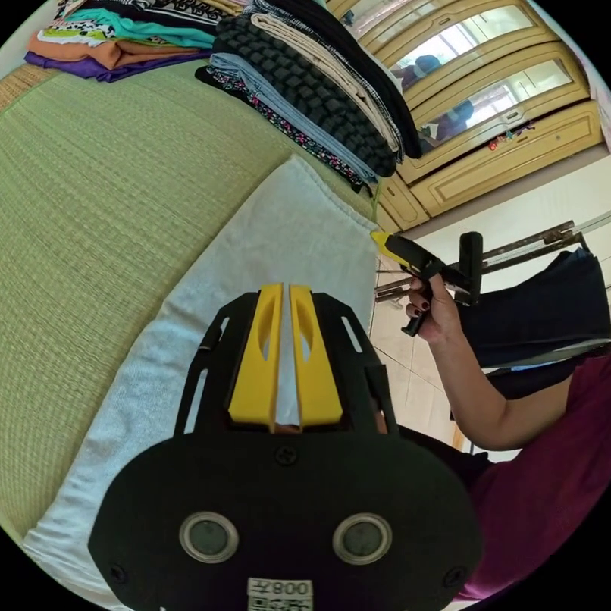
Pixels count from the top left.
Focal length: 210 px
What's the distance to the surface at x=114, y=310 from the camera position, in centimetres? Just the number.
16.9
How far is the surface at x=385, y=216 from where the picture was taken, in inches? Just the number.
76.0
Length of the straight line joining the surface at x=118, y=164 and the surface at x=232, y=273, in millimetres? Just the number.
236
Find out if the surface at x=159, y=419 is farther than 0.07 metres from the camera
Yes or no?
Yes
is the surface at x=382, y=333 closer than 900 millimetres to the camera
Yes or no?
No
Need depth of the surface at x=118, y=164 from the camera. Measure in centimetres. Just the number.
17.8
